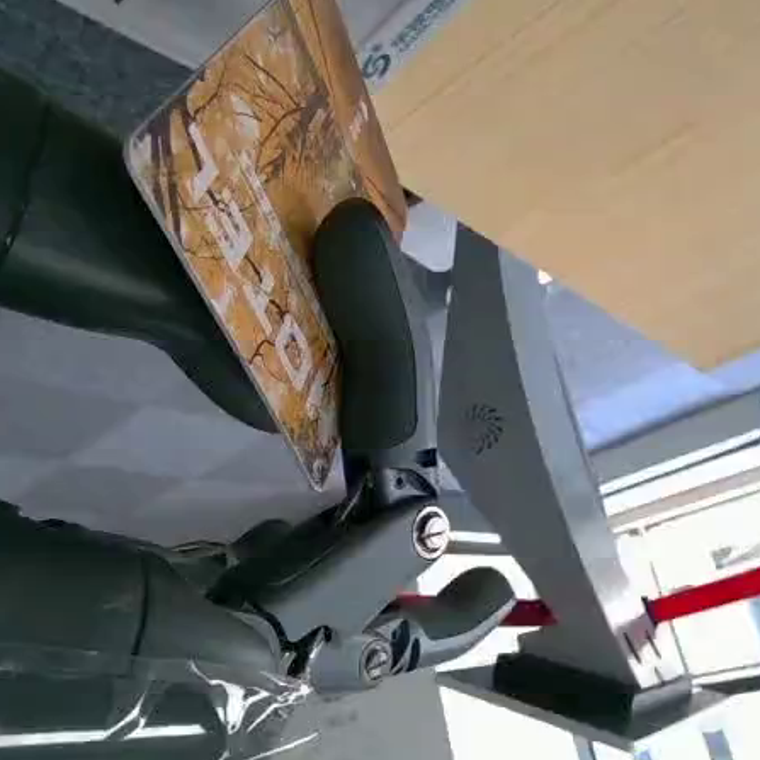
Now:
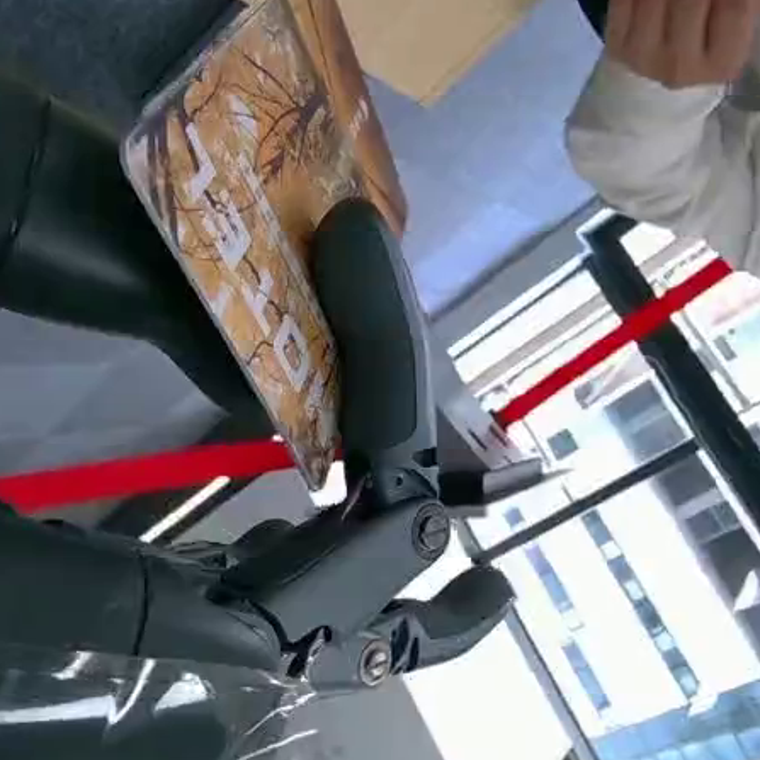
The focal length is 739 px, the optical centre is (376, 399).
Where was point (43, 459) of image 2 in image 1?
[181, 497]
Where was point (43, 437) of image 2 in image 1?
[188, 478]
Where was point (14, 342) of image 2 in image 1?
[191, 394]
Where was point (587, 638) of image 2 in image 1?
out of view
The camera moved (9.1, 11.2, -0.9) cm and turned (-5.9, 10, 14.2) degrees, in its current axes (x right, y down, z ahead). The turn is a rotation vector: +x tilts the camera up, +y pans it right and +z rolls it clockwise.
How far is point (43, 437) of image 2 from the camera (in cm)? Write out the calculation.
In image 1: (188, 478)
Lens distortion: small
Without the rotation = (188, 478) rotated by (5.9, -10, -14.2) degrees = (64, 467)
Disparity in y = 467 − 437 = 30 px
Pixels from centre = 467 − 399 = 68 px
Depth = (focal length × move down − pixels from centre × move ahead) / disparity = (739 × 11.2 − 68 × (-0.9)) / 30 = (8276.8 − (-61.2)) / 30 = 8338 / 30 = 277.9 cm
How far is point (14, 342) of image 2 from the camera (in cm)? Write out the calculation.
In image 1: (191, 394)
Lens distortion: small
Without the rotation = (191, 394) rotated by (5.9, -10, -14.2) degrees = (42, 381)
Disparity in y = 381 − 342 = 39 px
Pixels from centre = 381 − 399 = -18 px
Depth = (focal length × move down − pixels from centre × move ahead) / disparity = (739 × 11.2 − (-18) × (-0.9)) / 39 = (8276.8 − 16.2) / 39 = 8260.6 / 39 = 211.8 cm
